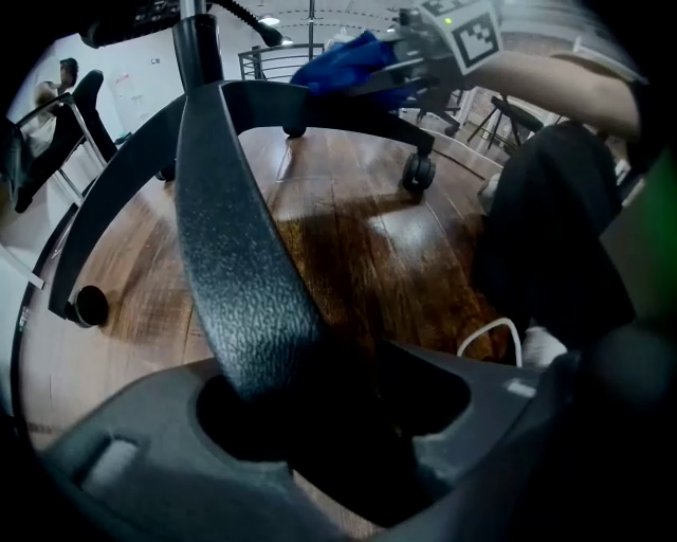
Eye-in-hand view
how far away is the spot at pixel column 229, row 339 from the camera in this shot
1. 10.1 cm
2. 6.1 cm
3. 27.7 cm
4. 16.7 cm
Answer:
2.
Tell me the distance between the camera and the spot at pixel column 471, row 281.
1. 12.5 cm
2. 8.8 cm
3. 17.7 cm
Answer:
3.
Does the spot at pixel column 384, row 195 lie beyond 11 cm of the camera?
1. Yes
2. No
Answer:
1.
